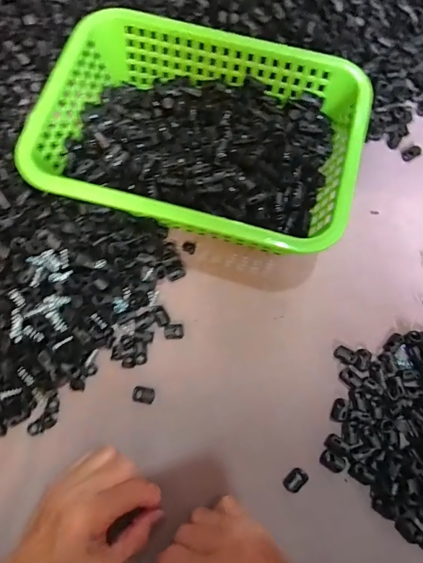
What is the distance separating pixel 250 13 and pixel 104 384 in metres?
0.43

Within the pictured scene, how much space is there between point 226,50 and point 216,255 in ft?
0.70

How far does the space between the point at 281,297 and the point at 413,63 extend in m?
0.34

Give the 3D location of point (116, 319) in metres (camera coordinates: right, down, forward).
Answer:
(-0.090, 0.037, 0.387)

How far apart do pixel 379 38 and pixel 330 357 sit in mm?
371

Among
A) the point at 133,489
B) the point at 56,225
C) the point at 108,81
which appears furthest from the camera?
the point at 108,81

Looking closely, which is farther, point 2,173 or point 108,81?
point 108,81

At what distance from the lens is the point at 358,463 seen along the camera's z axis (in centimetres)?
36.0

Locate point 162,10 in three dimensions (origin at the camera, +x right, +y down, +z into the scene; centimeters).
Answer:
(-5.9, -31.8, 49.7)

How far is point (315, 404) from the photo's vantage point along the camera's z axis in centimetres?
38.2

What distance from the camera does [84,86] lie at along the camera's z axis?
0.43 m

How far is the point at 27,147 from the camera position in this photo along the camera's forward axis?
375mm

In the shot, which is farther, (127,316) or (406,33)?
(406,33)

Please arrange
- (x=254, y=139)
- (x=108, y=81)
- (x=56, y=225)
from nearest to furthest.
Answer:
(x=56, y=225) < (x=254, y=139) < (x=108, y=81)

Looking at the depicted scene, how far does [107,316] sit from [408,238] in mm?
327

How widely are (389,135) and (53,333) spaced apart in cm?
42.8

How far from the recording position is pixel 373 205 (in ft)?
1.51

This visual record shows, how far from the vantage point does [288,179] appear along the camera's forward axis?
0.40m

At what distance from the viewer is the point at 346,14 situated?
47.8cm

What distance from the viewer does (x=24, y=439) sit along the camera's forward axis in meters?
0.36

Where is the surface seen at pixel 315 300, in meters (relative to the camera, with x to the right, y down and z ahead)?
(0.104, 0.019, 0.417)

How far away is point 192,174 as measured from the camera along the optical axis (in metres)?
0.40

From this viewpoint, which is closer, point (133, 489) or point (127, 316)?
point (133, 489)
